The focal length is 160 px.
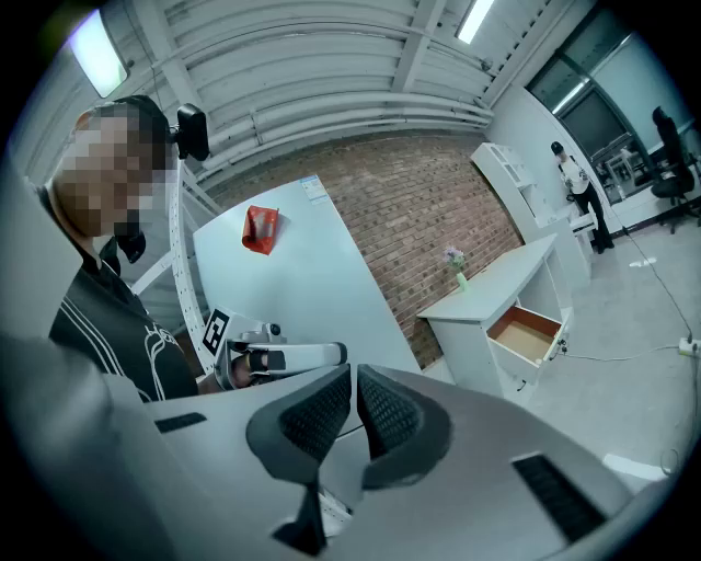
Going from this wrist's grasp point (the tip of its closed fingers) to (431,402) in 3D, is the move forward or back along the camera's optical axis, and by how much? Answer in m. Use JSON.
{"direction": "back", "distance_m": 0.048}

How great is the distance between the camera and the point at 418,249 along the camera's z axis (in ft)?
4.194

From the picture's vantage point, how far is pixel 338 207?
125.5 cm

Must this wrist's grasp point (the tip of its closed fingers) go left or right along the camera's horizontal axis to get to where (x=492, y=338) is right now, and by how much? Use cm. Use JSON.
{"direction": "right", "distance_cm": 71.9}

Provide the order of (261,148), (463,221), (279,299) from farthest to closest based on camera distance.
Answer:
(463,221)
(261,148)
(279,299)

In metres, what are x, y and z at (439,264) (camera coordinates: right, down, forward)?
(0.718, -0.129, 1.281)

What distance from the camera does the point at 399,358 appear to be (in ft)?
1.596

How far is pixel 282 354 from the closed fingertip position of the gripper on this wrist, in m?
0.084

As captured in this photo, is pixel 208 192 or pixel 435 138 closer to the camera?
pixel 208 192

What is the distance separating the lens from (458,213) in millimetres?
1424

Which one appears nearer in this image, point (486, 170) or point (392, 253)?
point (392, 253)

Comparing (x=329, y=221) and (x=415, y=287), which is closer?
(x=329, y=221)

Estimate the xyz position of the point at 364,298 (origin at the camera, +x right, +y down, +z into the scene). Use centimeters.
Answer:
(3.3, 5.7, 50.6)

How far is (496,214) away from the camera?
5.036ft

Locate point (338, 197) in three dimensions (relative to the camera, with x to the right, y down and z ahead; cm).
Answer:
(-11.8, -67.6, 127.3)

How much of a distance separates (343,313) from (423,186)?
154.8 centimetres

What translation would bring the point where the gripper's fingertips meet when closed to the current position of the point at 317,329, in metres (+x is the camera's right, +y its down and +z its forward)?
(-0.100, 0.092, 0.363)

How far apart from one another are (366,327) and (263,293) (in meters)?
0.331

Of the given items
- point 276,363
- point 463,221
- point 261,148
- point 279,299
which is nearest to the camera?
point 276,363

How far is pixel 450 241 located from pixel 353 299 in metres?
1.278

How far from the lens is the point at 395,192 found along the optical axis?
53.44 inches

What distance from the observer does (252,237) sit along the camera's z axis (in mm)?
480

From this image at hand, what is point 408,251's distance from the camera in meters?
1.262

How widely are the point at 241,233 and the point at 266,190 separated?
3.313 feet

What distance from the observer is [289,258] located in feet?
1.627

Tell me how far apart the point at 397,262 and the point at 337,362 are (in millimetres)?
1149

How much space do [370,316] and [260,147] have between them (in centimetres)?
161.5
